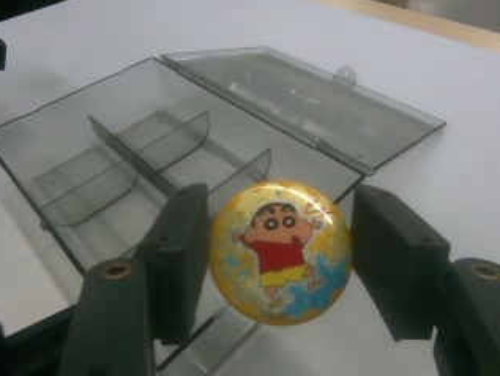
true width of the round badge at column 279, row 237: 36mm
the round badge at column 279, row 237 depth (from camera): 85mm
